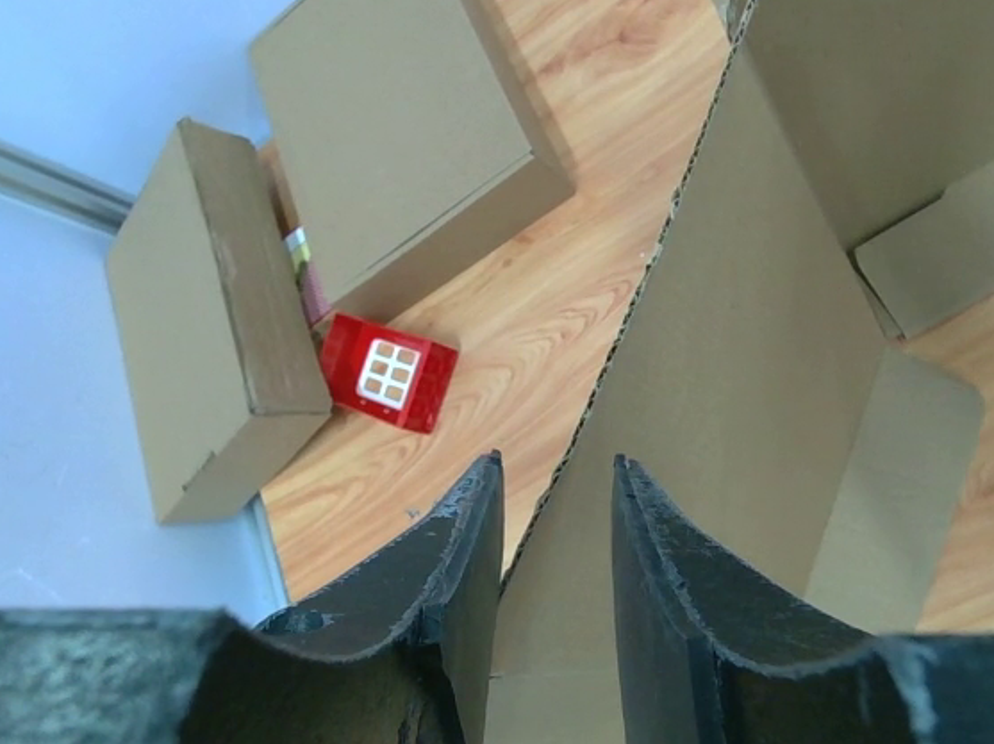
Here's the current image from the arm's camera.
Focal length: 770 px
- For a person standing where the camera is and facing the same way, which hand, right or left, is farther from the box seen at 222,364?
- Right
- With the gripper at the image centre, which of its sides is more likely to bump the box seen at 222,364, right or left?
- Left
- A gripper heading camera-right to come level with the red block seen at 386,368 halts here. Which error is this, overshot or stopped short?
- Overshot
